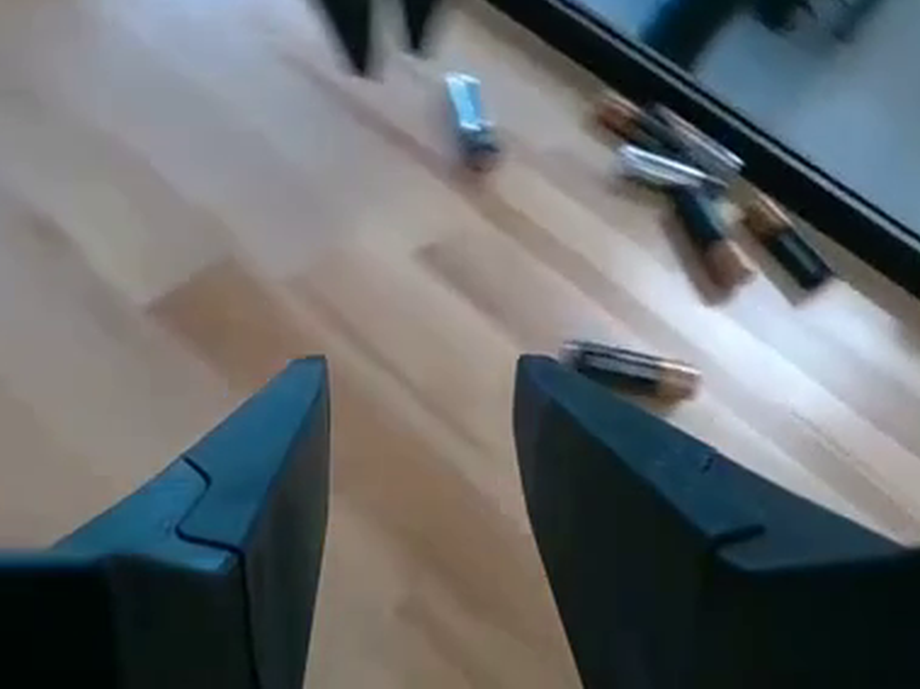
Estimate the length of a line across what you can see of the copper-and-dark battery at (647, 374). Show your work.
Physical size ≈ 5.1 cm
Edges: (559, 355), (696, 386)
Apparent size = √((696 - 559)² + (386 - 355)²) = 140 px
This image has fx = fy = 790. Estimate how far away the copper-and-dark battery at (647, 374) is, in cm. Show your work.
Depth = focal length · physical size / apparent size = 790 · 5.1 / 140 = 28.8 cm
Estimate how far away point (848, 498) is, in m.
0.28
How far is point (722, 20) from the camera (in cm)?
148.6
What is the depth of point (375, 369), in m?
0.26
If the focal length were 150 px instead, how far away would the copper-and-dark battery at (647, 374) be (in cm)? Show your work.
Depth = focal length · physical size / apparent size = 150 · 5.1 / 140 = 5.5 cm
